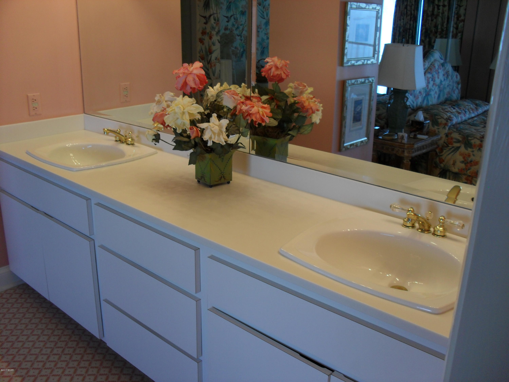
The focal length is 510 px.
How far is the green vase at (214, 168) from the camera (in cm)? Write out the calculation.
Endpoints: (195, 168), (232, 168)
Physical span ≈ 14.2 cm
Apparent span = 232 − 195 = 37 px
Depth = focal length × physical span / apparent span = 510 × 14.2 / 37 = 195.7 cm
